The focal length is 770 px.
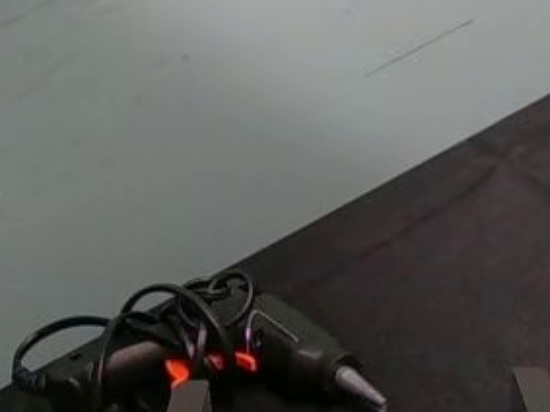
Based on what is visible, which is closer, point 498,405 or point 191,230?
point 498,405

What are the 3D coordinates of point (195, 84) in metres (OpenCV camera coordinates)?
(-0.070, -0.107, 0.675)

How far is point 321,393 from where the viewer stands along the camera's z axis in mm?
326

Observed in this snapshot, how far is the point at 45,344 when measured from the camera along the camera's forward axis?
2.459 feet

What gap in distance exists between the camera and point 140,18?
640 mm

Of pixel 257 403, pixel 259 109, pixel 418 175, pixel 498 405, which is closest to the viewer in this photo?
pixel 498 405

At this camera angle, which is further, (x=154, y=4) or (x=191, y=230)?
(x=191, y=230)

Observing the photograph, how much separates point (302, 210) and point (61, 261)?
8.89 inches

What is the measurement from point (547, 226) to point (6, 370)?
1.848 ft

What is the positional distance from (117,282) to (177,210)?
0.291ft

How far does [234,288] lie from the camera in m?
0.353

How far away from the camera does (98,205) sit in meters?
0.702

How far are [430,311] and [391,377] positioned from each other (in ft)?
0.124

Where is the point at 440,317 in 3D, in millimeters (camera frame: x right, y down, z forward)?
(72, 48, 338)

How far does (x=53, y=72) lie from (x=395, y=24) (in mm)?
306

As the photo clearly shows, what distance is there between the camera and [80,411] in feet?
1.098

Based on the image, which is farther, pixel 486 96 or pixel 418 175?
pixel 486 96

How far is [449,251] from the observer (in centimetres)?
37.2

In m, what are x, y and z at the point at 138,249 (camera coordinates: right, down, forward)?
(-0.125, 0.038, 0.731)

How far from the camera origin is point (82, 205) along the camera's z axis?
0.700 meters

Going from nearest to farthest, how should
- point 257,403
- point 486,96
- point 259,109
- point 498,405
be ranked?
point 498,405
point 257,403
point 259,109
point 486,96

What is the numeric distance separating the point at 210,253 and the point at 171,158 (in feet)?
0.349

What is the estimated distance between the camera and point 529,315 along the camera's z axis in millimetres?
318
